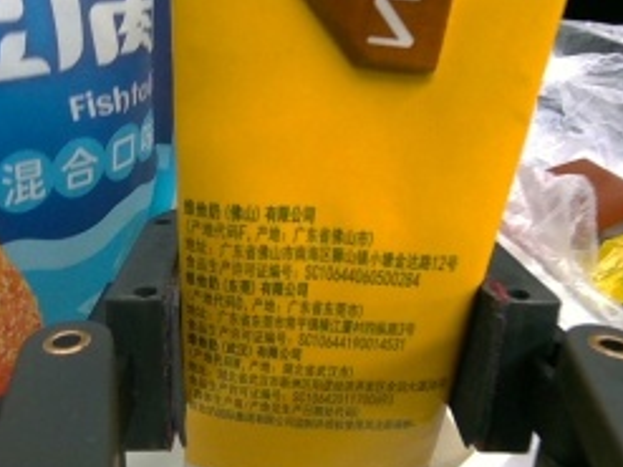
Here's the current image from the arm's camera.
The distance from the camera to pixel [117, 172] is sixteen centimetres.
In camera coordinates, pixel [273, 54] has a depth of seven centimetres.
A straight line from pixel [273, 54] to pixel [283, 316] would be four centimetres long.
